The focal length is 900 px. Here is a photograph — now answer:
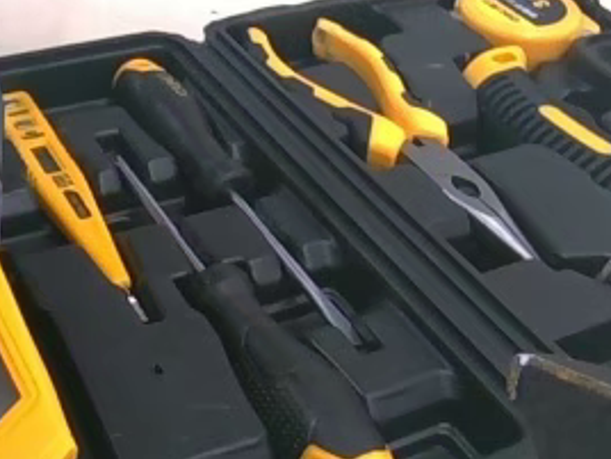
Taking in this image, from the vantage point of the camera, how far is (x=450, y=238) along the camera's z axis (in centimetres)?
29.9

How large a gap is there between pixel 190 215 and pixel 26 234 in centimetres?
5.3

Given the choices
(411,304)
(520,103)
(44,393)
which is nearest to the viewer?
(44,393)

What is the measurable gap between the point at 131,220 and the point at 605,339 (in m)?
0.15

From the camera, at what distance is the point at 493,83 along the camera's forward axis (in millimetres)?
368

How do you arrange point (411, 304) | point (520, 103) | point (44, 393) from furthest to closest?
point (520, 103), point (411, 304), point (44, 393)

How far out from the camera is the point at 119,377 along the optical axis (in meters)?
0.23

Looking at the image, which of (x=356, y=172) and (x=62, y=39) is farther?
(x=62, y=39)

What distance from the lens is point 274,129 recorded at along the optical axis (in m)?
0.32

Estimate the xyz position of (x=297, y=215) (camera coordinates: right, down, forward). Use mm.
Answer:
(-4, -4, 289)

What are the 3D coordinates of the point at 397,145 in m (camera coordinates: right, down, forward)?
(0.030, -0.029, 0.323)

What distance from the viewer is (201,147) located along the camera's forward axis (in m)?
0.30

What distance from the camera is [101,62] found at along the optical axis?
33.7cm

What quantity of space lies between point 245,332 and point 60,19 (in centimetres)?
22.8

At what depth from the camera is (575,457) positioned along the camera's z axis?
91 millimetres

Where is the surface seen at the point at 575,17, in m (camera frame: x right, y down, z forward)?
(0.113, -0.090, 0.415)

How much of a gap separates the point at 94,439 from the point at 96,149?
0.383ft

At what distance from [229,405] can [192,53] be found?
6.53 inches

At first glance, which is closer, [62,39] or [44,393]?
[44,393]

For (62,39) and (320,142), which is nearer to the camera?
(320,142)

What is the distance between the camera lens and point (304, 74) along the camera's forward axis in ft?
1.18

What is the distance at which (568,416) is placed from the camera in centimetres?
9.1

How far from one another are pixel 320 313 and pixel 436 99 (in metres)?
0.13
